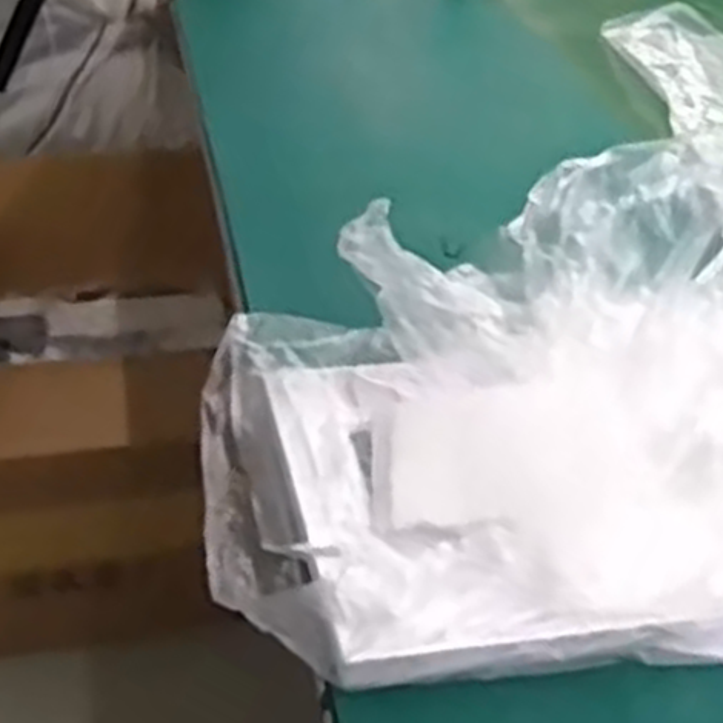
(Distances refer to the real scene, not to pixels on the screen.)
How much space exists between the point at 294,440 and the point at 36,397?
2.519ft

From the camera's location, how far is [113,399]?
1444 millimetres

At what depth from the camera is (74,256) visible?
1.695 metres

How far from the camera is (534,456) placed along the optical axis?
28.28 inches

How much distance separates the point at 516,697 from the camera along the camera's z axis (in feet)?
2.031

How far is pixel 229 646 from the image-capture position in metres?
1.505

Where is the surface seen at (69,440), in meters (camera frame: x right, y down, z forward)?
(-0.354, 0.096, 1.419)

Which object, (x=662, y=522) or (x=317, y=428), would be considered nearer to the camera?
(x=662, y=522)

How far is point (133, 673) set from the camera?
1523mm

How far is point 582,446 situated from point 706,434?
8.3cm

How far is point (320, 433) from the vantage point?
757 millimetres

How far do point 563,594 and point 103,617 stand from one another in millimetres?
976

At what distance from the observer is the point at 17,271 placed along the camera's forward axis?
1.682m

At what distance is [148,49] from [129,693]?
3.016 feet

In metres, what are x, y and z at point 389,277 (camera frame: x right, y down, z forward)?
(0.019, -0.056, 0.778)

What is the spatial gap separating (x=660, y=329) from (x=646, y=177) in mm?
120

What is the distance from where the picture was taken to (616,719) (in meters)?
0.611

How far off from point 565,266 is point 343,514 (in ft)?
0.788

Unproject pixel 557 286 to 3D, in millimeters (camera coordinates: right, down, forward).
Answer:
(133, -51, 801)

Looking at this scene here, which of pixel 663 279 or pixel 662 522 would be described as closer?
pixel 662 522
